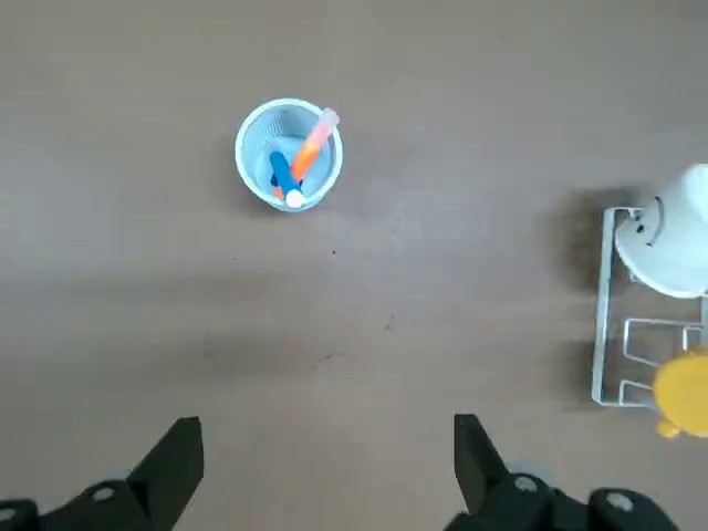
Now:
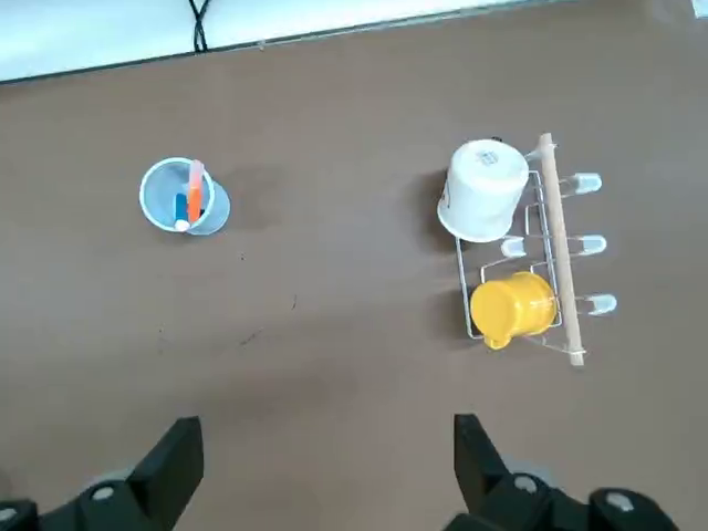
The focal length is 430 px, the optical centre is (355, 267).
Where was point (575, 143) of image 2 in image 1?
out of view
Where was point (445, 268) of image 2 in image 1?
[584, 312]
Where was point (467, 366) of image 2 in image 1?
[583, 437]
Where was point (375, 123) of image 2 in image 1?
[535, 112]
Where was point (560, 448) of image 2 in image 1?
out of view
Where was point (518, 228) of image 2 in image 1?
hidden
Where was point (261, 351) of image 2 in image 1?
[336, 376]
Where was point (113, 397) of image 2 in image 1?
[128, 404]
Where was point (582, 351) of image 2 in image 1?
out of view
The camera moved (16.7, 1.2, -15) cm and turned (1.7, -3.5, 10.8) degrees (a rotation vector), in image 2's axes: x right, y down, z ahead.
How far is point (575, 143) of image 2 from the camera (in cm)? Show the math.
In image 1: out of view, so can't triangulate
Estimated depth ≈ 62.5 cm
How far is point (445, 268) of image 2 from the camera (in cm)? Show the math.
In image 1: (584, 312)
Lens distortion: small
With the camera's turn undone = (584, 312) rotated by (-1.7, 3.5, -10.8) degrees = (625, 279)
Disparity in x = 625 - 445 = 180 px
Pixels from centre = 625 - 355 = 270 px
Depth = (focal length × move right - pixels from centre × move ahead) / disparity = (430 × 16.7 - 270 × (-15)) / 180 = (7181 - (-4050)) / 180 = 11231 / 180 = 62.4 cm
